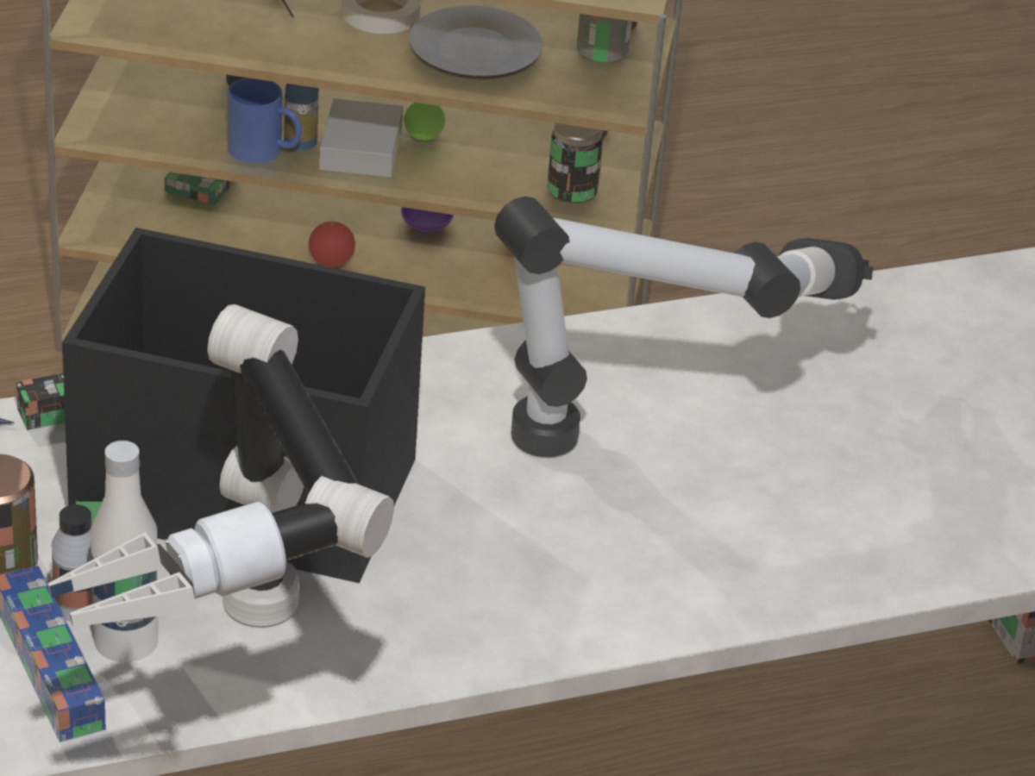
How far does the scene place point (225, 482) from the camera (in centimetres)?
267.7

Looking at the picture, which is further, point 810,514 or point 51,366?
point 51,366

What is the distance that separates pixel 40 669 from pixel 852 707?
1.56 m

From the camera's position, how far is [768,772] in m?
3.80

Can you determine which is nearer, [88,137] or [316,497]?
[316,497]

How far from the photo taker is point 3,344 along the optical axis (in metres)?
4.41

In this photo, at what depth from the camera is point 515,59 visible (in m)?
4.09

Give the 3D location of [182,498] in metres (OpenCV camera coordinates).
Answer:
(-0.325, 0.108, 2.810)

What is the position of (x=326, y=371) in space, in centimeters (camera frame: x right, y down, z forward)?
(-19.3, -1.7, 292.0)

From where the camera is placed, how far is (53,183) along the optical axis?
4.21 meters

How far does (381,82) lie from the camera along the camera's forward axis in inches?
158.96

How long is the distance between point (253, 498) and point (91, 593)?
7.65 inches

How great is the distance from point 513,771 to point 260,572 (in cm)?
139.9

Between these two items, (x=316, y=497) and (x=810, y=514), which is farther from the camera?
(x=810, y=514)

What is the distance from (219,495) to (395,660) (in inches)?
9.36

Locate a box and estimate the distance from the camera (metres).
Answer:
(51,655), 2.653 metres

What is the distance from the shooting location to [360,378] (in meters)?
2.92

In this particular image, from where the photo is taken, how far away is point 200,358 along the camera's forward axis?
2.95m
